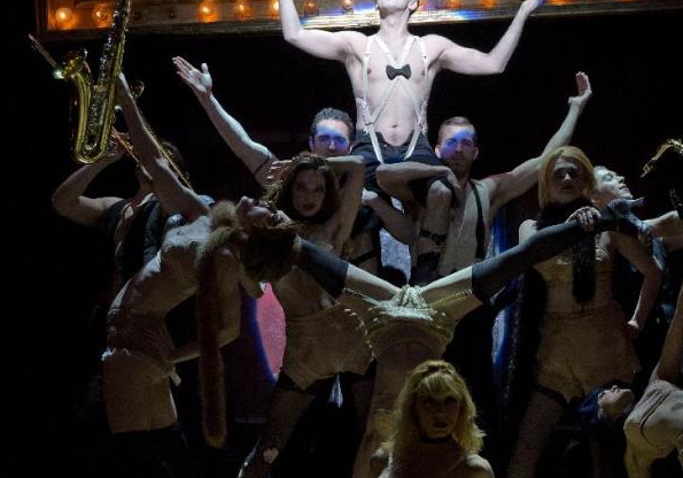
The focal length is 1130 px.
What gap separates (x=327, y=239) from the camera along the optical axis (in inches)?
185

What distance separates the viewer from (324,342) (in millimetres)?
4683

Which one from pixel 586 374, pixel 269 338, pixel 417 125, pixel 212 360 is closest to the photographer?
pixel 212 360

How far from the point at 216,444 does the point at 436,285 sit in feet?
3.11

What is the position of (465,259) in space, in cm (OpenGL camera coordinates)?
(55, -9, -505)

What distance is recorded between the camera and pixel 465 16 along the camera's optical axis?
579 cm

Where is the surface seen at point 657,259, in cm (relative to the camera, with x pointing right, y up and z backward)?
(138, -9, -488)

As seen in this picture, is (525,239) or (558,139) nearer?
(525,239)

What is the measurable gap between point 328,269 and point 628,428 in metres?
1.25

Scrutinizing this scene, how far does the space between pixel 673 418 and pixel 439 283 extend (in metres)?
0.96

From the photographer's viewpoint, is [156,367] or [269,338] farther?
[269,338]

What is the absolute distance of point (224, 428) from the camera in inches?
148

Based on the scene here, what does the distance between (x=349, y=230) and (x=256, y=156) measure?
760 millimetres

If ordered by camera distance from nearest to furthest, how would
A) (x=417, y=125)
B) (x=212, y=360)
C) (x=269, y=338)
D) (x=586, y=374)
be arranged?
(x=212, y=360)
(x=586, y=374)
(x=417, y=125)
(x=269, y=338)

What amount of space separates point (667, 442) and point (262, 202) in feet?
5.47

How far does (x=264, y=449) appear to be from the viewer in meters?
4.55

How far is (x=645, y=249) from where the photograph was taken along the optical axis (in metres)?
4.68

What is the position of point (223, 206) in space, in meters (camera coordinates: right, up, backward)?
(-0.41, 0.11, -3.93)

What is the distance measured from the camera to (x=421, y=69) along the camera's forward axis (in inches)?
220

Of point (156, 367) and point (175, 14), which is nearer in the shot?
point (156, 367)

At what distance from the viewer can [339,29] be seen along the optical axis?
19.3 feet

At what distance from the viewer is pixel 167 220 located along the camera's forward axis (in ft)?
15.3

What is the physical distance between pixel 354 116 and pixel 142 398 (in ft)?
11.9
